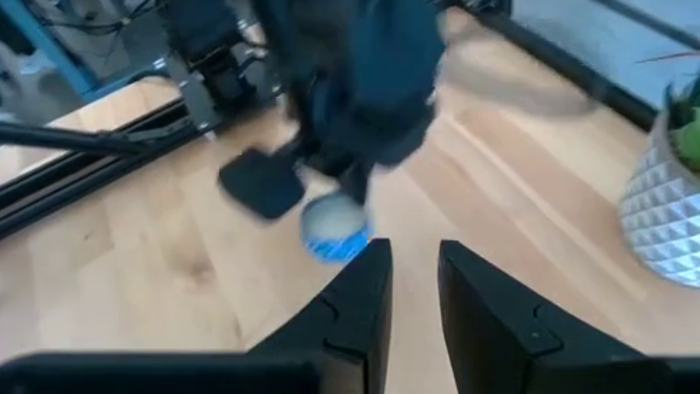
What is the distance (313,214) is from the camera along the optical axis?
405 millimetres

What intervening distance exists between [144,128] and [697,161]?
633 millimetres

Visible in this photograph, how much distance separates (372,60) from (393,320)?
27.8 cm

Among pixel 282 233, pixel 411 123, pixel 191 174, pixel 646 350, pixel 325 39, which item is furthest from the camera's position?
pixel 191 174

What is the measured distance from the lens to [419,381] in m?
0.397

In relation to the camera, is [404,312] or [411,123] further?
[404,312]

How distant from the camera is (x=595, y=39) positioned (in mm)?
1779

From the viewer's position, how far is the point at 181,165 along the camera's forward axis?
612mm

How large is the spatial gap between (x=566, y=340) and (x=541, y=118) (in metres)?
0.527

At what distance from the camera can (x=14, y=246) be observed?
589mm

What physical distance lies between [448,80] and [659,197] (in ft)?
1.045

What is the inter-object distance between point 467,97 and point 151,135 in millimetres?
415

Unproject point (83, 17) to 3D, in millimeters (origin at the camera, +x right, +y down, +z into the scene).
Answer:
(-1351, -913, 2381)

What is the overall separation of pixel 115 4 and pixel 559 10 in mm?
2158

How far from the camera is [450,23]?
674 mm

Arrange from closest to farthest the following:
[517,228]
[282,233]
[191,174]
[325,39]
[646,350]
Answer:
[325,39]
[646,350]
[517,228]
[282,233]
[191,174]

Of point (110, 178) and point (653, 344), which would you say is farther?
point (110, 178)

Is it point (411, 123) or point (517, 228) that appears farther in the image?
point (517, 228)

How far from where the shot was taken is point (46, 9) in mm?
2462

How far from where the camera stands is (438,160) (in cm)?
53.1

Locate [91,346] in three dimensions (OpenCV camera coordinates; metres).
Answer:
(-0.260, 0.151, 0.485)

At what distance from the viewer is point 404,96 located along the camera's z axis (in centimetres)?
25.6

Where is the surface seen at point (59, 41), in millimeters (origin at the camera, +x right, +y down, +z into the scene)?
(-1030, -552, 1670)
